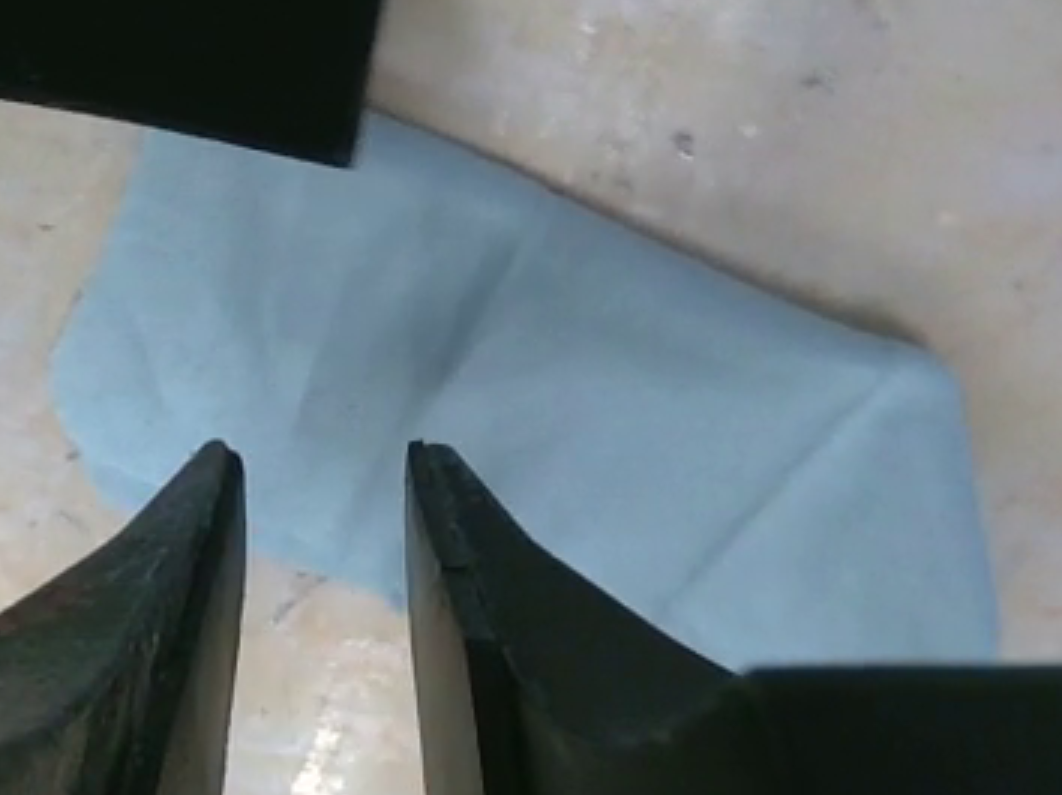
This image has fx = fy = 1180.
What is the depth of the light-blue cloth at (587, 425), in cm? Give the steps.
True size: about 13.5 cm
Endpoints: (104, 264), (984, 557)
Apparent size = sqrt((984 - 104)^2 + (557 - 264)^2) = 927 px
Distance = focal length * true size / apparent size = 1180 * 13.5 / 927 = 17.2 cm
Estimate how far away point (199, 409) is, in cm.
16.6
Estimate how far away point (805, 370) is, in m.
0.162
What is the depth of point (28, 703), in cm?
7.1
